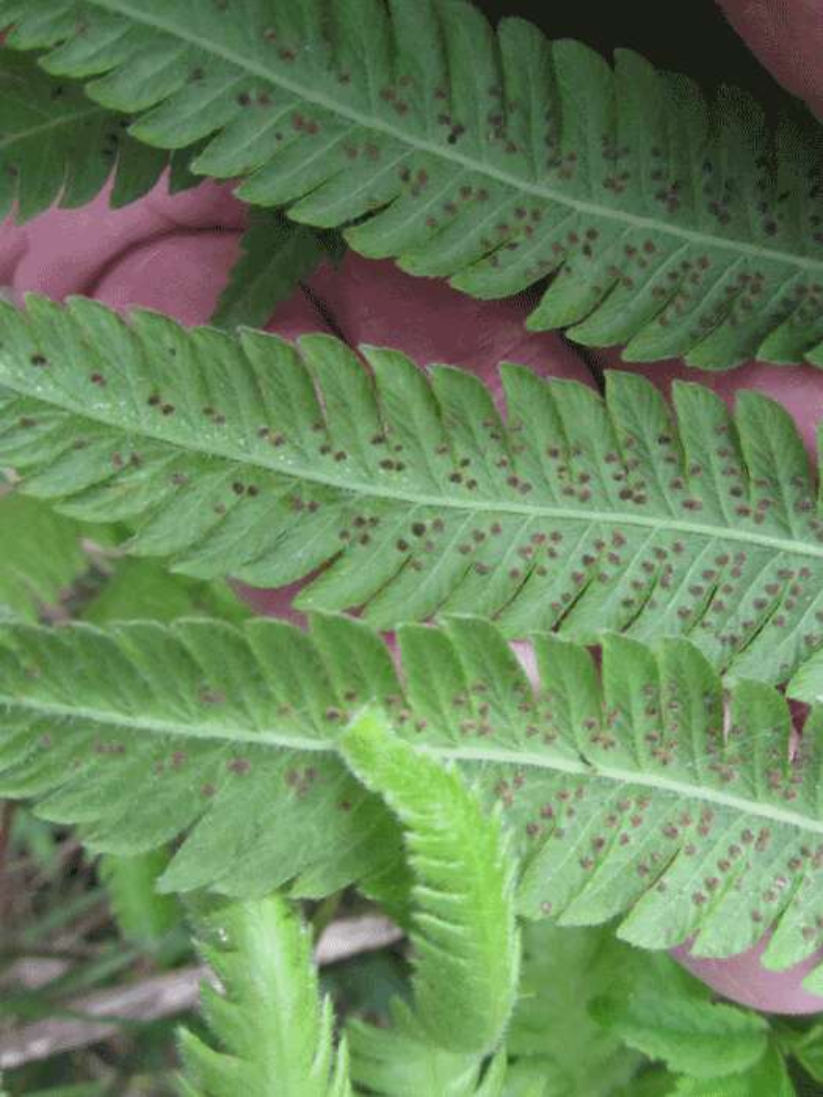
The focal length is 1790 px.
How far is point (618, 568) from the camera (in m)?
0.180
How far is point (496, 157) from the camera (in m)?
0.174
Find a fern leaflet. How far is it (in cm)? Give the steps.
Position in the image: (447, 890)
Opposite edges: (375, 715), (494, 1047)
Apparent size = sqrt((494 - 375)^2 + (1047 - 715)^2) = 353 px
Actual size: about 3.2 cm
Distance = focal length * actual size / apparent size = 1790 * 3.2 / 353 = 16.2 cm
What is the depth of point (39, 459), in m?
0.167
